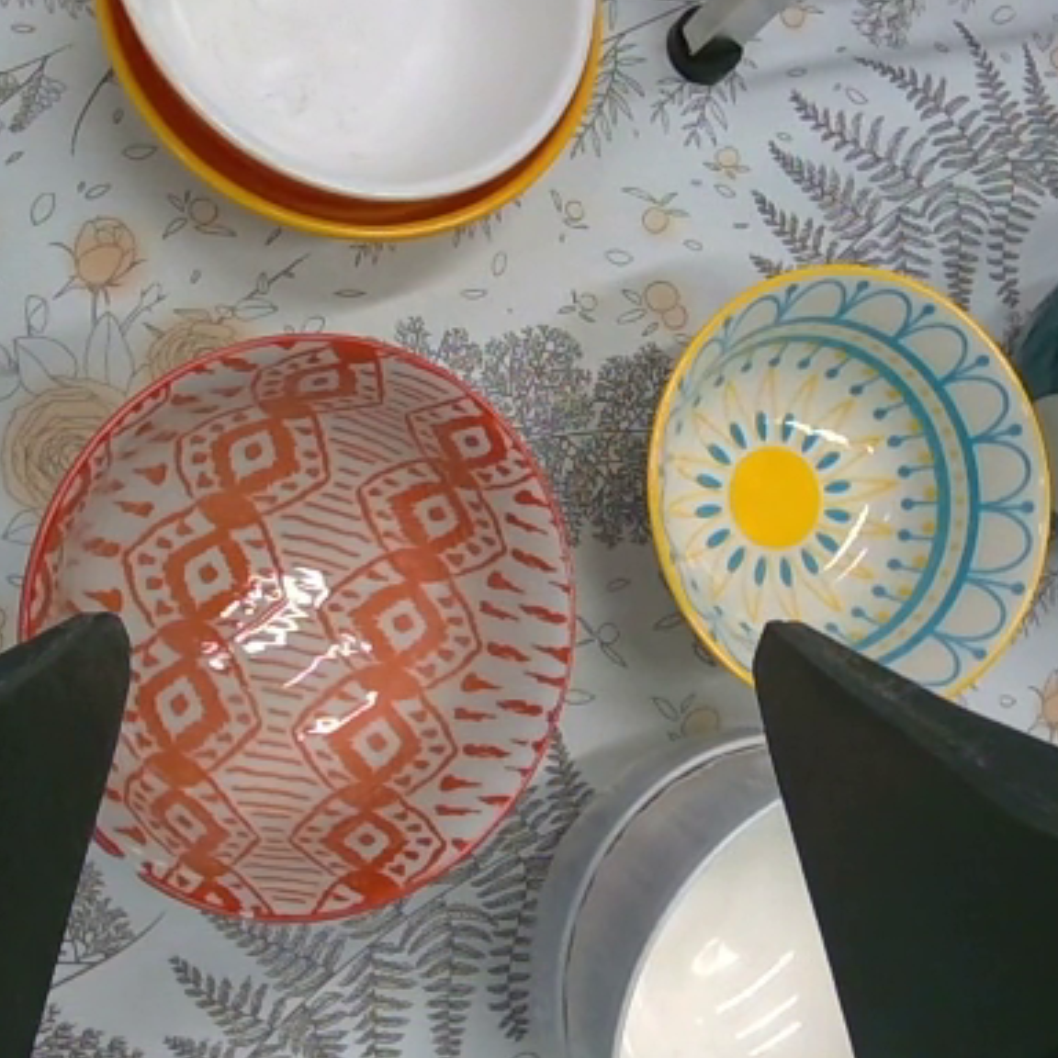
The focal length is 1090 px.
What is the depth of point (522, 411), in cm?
32.1
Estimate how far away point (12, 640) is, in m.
0.283
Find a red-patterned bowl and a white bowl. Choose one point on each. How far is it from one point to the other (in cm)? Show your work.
Red-patterned bowl: at (315, 527), depth ≈ 26.0 cm
White bowl: at (370, 6), depth ≈ 29.2 cm
Offset in the image plane ≈ 14.1 cm
Depth offset = 29.2 − 26.0 = 3.2 cm
Total distance = √(offset in the image plane² + depth offset²) = √(14.1² + 3.2²) = 14.5 cm
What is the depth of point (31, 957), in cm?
11.7
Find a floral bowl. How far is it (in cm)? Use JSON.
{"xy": [847, 461], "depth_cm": 33.2}
